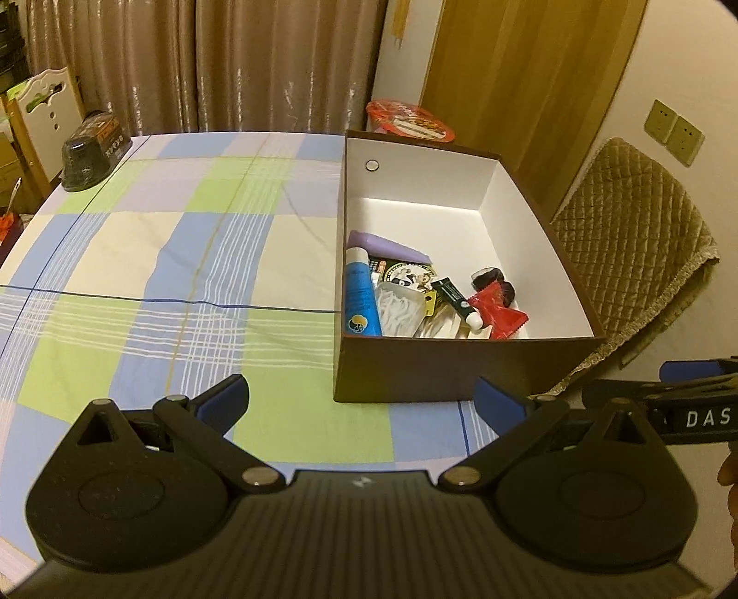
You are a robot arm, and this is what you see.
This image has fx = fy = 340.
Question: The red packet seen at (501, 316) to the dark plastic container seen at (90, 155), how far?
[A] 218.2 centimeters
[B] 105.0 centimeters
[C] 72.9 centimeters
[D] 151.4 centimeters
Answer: C

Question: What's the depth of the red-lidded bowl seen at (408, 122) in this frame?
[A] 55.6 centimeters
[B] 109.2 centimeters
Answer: A

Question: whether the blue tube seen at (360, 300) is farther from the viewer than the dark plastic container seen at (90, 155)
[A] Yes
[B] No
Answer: B

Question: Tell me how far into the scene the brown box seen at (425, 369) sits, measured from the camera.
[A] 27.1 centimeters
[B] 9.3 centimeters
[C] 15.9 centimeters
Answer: A

